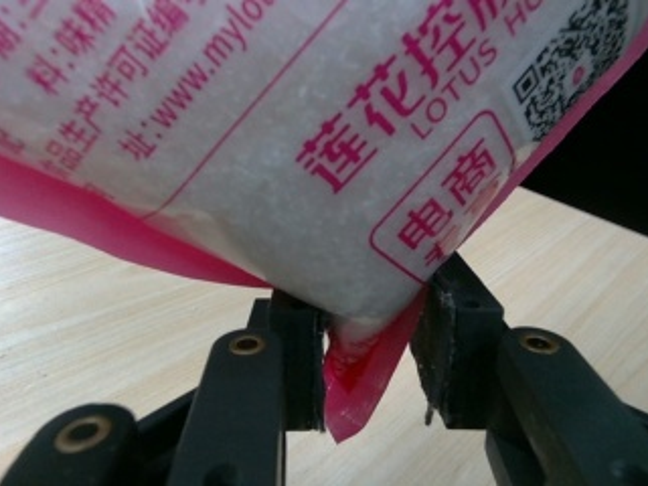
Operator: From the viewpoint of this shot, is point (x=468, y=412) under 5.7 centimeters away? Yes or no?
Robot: No.
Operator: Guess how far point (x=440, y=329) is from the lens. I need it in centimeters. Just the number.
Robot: 7.7
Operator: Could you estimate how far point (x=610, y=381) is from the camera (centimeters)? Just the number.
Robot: 17.4
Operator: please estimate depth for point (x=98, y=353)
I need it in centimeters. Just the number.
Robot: 16.5
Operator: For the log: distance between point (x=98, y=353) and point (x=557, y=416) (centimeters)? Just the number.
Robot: 16.0
